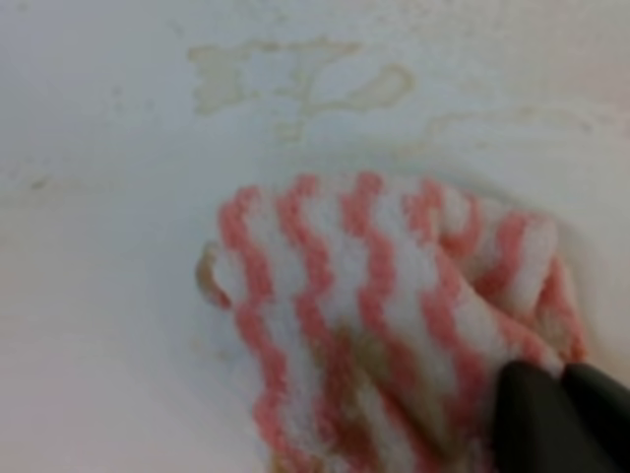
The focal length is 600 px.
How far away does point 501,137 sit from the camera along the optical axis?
141 millimetres

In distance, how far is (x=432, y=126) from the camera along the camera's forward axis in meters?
0.14

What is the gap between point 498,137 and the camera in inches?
5.56
